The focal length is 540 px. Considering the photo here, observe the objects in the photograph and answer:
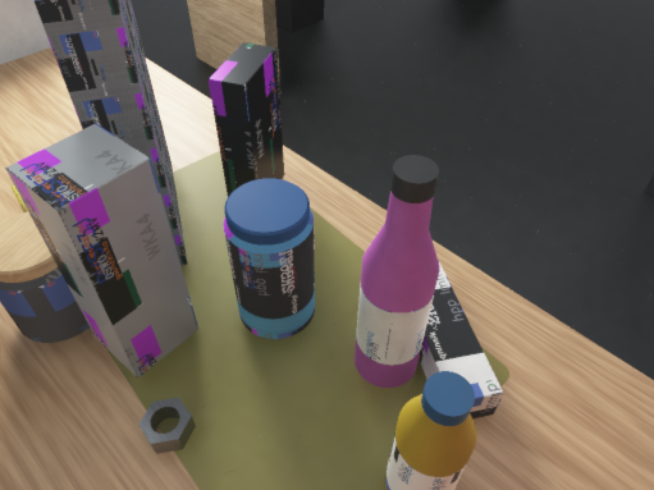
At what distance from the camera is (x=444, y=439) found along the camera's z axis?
1.084ft

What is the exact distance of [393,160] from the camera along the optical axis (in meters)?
1.73

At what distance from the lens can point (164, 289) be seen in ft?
1.55

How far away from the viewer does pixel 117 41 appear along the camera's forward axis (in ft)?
1.37

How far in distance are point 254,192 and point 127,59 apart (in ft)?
0.47

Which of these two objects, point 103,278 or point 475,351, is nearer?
point 103,278

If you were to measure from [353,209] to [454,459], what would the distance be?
382mm

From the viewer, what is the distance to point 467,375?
46.5 centimetres

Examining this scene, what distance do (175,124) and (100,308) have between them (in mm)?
430

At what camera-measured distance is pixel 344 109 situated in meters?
1.93

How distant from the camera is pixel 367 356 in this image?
1.561 feet

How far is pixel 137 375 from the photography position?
50.1 cm

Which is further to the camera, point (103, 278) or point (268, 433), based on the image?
point (268, 433)

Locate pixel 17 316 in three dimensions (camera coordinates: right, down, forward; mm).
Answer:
(-287, 67, 498)

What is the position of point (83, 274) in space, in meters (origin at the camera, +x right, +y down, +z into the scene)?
(-0.184, 0.022, 0.406)

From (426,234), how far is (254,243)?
0.14 metres
